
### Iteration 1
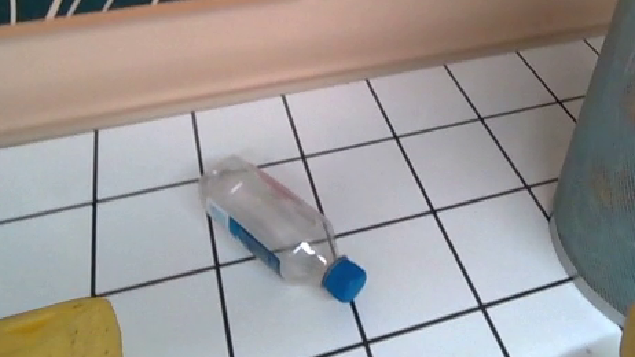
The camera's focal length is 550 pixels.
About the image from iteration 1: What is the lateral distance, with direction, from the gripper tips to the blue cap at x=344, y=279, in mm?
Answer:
left 17

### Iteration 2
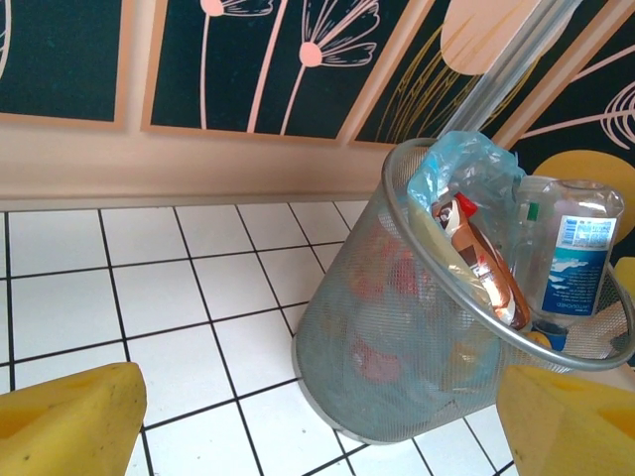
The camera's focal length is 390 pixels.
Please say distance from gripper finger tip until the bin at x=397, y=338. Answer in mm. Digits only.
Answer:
260
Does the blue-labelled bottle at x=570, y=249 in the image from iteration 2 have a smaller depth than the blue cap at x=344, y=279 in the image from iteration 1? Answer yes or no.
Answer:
yes
